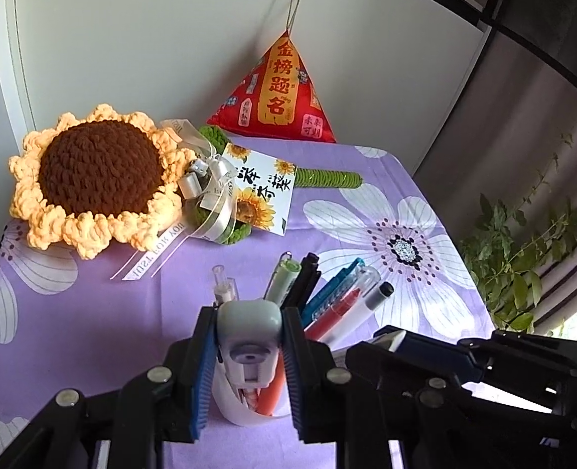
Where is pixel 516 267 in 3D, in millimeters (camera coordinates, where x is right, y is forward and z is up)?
(548, 583, -74)

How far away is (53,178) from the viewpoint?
218 mm

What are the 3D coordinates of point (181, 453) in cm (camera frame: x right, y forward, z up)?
(-7.4, 17.5, -16.2)

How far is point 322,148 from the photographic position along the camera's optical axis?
47.0 centimetres

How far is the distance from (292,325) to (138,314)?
186 mm

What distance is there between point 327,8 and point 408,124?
41.5cm

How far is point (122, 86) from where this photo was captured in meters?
0.476

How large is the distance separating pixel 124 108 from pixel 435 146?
898 millimetres

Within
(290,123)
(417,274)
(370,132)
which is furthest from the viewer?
(370,132)

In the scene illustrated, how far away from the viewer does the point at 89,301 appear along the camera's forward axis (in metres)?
0.226

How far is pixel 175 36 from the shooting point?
1.442 ft

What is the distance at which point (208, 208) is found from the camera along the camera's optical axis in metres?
0.284

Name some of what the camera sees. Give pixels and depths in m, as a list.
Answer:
- translucent white pen cup (233, 410): 0.179 m
- grey-and-white correction tape (249, 329): 0.104 m
- crochet sunflower (101, 178): 0.233 m
- leafy plant (518, 263): 0.584 m
- red pyramid pouch (277, 98): 0.470 m
- sunflower card (259, 191): 0.332 m

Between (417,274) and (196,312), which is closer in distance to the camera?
(196,312)

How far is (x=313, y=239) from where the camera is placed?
345 millimetres

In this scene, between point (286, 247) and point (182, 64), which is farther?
point (182, 64)

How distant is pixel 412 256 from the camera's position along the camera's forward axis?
1.238 ft

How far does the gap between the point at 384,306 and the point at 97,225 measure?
29.3 cm
